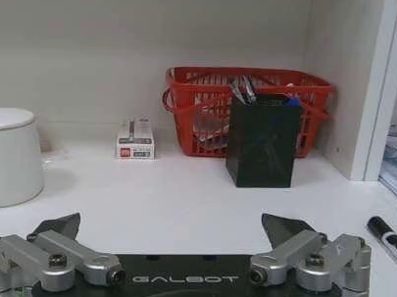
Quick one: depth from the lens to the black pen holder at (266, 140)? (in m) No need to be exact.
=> Somewhere near 0.47 meters.
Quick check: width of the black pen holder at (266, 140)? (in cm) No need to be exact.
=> The black pen holder at (266, 140): about 8 centimeters.
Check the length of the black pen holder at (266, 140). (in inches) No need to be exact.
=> I'd guess 5 inches.
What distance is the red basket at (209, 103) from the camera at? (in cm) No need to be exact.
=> About 54 centimeters.
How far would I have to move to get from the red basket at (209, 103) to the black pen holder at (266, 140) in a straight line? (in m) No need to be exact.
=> About 0.11 meters.
